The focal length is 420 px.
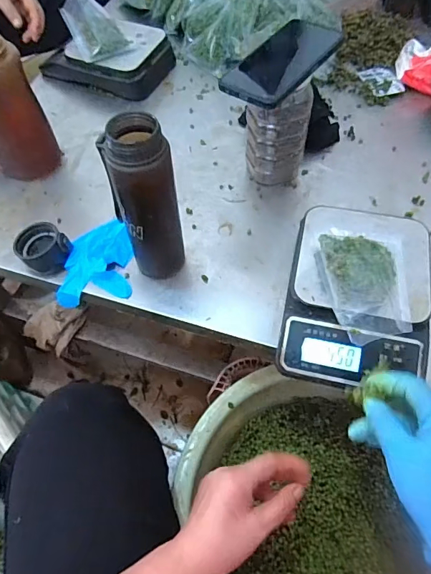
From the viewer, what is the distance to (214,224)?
57.4cm

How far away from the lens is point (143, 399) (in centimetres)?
89.7

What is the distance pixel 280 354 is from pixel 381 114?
0.48 m

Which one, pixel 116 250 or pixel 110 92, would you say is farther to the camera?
pixel 110 92

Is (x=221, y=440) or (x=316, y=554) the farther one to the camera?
(x=221, y=440)

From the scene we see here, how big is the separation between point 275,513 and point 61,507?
0.21 metres

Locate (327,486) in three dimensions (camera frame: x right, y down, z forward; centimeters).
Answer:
(14.3, 25.5, 53.0)

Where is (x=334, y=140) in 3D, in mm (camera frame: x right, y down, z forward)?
(188, -231, 656)

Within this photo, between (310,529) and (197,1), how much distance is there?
0.89 m

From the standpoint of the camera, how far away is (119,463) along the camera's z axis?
45.5 centimetres

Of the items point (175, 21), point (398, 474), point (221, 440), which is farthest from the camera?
point (175, 21)

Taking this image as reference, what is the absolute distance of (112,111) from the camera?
0.72 meters

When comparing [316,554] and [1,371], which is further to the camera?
[1,371]

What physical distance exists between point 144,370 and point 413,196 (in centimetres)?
63.6

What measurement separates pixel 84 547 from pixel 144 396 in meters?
0.49

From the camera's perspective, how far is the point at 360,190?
600mm

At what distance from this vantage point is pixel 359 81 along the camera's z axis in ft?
2.36

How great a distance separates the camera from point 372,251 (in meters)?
0.44

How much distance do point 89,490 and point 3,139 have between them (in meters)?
0.47

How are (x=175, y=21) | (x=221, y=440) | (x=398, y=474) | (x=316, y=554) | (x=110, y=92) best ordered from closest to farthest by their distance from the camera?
(x=398, y=474) → (x=316, y=554) → (x=221, y=440) → (x=110, y=92) → (x=175, y=21)

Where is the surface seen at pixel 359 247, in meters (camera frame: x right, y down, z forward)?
(0.153, -0.042, 0.443)

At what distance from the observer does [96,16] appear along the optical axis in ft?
2.35

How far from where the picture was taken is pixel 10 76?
53.3 cm
